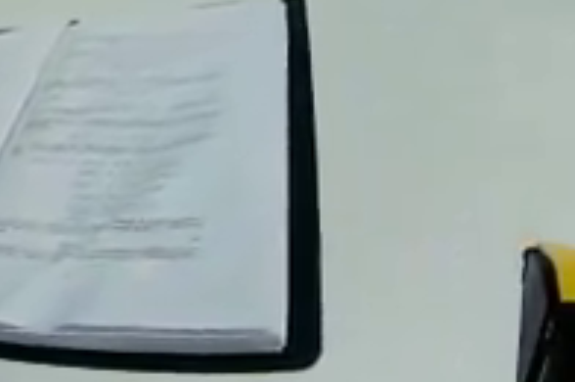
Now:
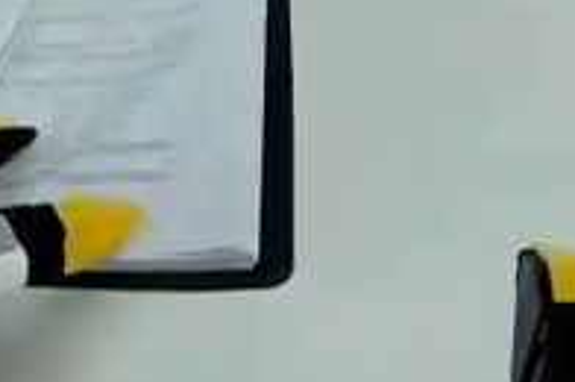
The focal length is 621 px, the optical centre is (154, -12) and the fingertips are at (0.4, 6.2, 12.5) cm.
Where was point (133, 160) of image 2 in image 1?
[158, 237]
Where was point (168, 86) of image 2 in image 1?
[192, 160]
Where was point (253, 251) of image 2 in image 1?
[281, 333]
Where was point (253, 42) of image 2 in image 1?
[276, 112]
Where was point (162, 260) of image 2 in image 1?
[188, 339]
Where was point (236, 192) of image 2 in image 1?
[262, 271]
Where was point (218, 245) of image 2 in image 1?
[245, 326]
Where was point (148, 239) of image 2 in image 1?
[173, 317]
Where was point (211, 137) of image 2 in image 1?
[236, 213]
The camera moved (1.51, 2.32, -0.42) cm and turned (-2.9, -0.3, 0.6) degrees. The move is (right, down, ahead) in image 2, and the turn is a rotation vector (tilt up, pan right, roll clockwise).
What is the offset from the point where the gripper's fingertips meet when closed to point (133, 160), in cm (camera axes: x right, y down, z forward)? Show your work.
In image 1: (158, 237)
Lens distortion: too large to triangulate
Depth by eye ~ 30.6 cm
Right of the camera ~ -1.1 cm
Down from the camera ~ 8.7 cm
From the fingertips = (right, down, depth) - fingertips = (-1.1, 8.7, 30.6) - (0.4, 6.2, 12.5) = (-1.5, 2.5, 18.1) cm
Between the fingers? no
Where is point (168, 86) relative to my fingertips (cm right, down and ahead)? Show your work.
In image 1: (192, 160)
Lens distortion: too large to triangulate
Depth by eye ~ 35.0 cm
Right of the camera = (x - centre x) * depth / focal length = (168 - 154) * 35.0 / 621 = 0.8 cm
Down from the camera = (y - centre y) * depth / focal length = (86 - (-12)) * 35.0 / 621 = 5.5 cm
From the fingertips = (right, down, depth) - fingertips = (0.8, 5.5, 35.0) - (0.4, 6.2, 12.5) = (0.4, -0.7, 22.5) cm
Between the fingers? no
